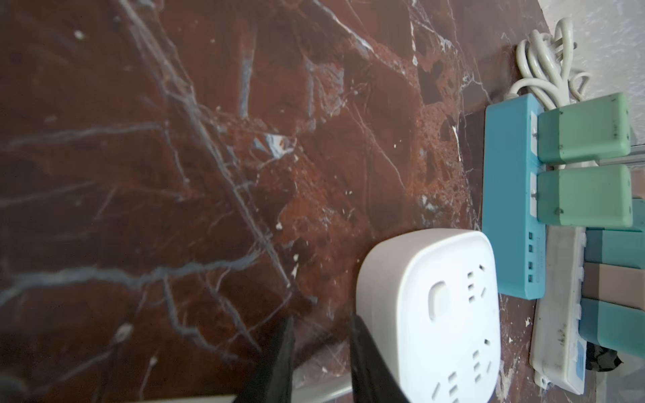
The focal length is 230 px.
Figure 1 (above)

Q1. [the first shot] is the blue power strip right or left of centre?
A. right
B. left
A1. A

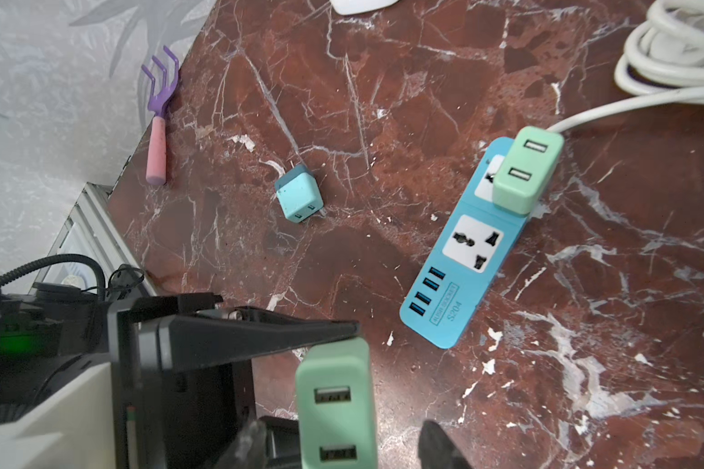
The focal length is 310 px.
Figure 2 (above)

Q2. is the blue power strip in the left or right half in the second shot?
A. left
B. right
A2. B

